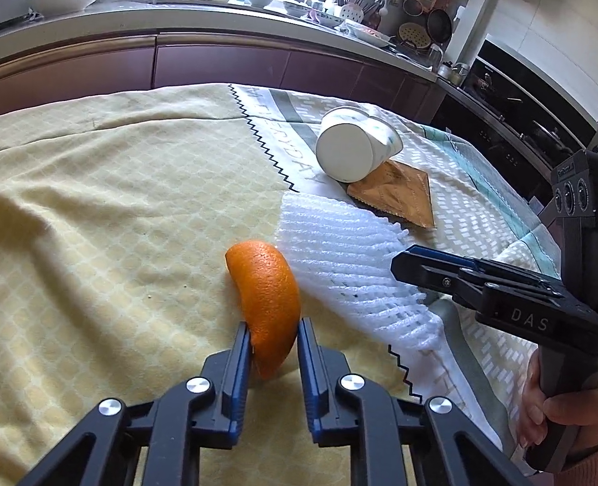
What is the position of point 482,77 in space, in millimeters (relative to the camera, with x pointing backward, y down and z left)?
(-1269, -979, -1106)

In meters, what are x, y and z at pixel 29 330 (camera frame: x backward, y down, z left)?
(-0.087, 0.040, 0.124)

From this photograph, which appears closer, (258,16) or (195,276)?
(195,276)

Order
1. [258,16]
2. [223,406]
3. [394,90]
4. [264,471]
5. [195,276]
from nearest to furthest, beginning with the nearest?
[223,406]
[264,471]
[195,276]
[258,16]
[394,90]

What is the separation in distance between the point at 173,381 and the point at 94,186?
138 millimetres

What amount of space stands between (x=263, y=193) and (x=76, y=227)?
0.423 ft

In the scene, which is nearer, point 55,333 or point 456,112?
point 55,333

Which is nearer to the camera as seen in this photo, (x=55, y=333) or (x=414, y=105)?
(x=55, y=333)

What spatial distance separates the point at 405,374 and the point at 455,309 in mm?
73

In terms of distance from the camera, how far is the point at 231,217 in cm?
18.0

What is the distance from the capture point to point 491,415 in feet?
0.47

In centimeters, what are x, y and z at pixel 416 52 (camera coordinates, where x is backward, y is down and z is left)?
(-140.4, -116.2, -74.5)

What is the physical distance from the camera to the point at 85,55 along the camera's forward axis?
0.31 m

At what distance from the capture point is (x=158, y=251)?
14.5 cm

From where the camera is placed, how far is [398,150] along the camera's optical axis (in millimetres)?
274

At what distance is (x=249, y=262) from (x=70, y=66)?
488mm

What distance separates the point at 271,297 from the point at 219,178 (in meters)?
0.12

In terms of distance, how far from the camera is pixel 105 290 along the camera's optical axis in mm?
114

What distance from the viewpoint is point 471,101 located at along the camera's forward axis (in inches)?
45.45

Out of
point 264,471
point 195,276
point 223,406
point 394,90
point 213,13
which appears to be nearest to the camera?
point 223,406

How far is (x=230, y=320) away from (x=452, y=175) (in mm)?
393

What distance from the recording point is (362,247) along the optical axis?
6.46 inches

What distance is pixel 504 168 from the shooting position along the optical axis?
3.904 feet
